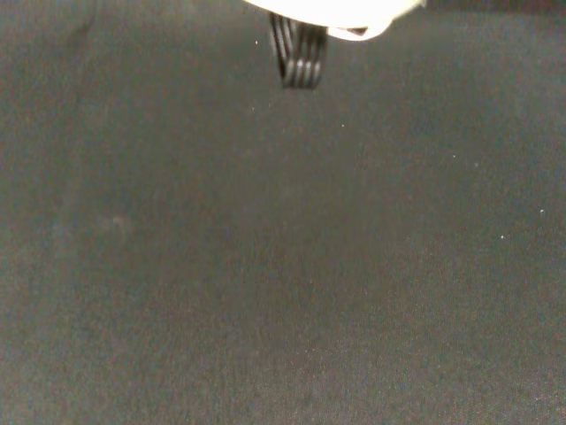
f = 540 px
### What's the camera's distance to the spot at (9, 274) in centimeters?
25.9 centimeters

### Give the 3D distance separating the spot at (429, 340) and the spot at (426, 65). Use centimeters.
11.7 centimeters

### Which is at a greater distance from the camera, the spot at (30, 51) or the spot at (429, 340)?
the spot at (30, 51)

### From the viewpoint of this shot, is the spot at (416, 19) under 50 centimeters away? (Y/N)
Y

### What's the straight distance from the spot at (305, 95) over to the spot at (30, 51) in centimeters?
14.2 centimeters

### dist the spot at (160, 166) to the spot at (9, 274) in centimeters?
9.0 centimeters

